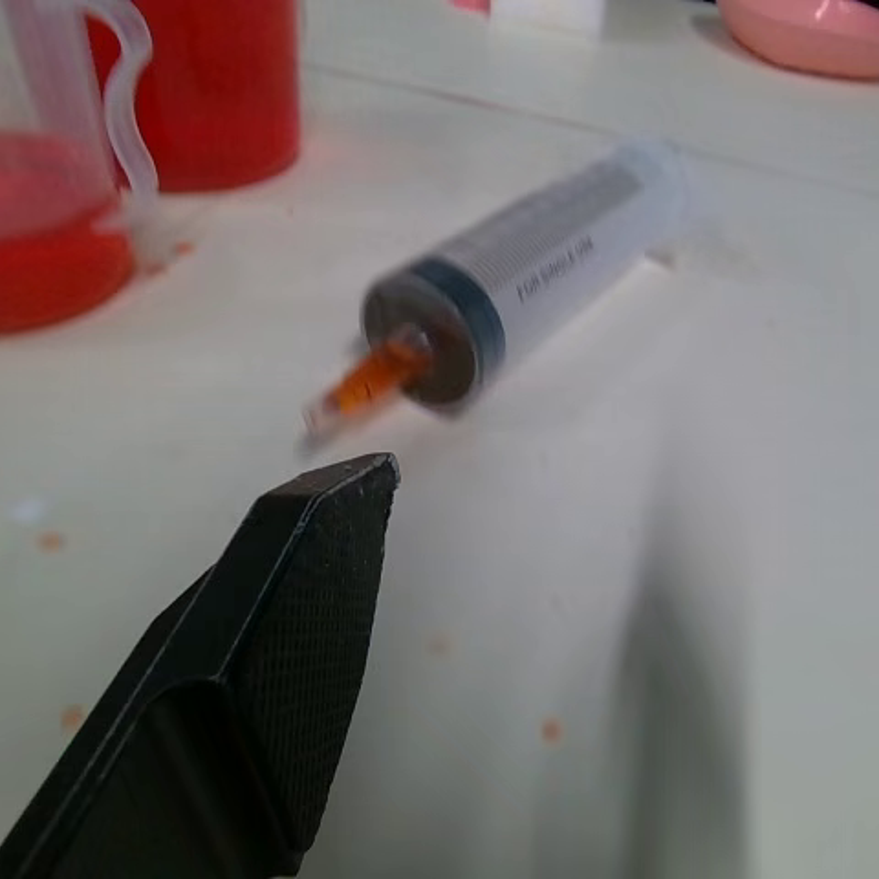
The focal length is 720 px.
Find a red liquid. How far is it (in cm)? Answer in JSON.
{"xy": [28, 260], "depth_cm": 18.7}
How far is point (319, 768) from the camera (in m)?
0.072
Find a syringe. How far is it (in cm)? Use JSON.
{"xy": [460, 312], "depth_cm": 18.0}
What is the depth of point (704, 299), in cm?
27.6
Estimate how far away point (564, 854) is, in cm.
12.2
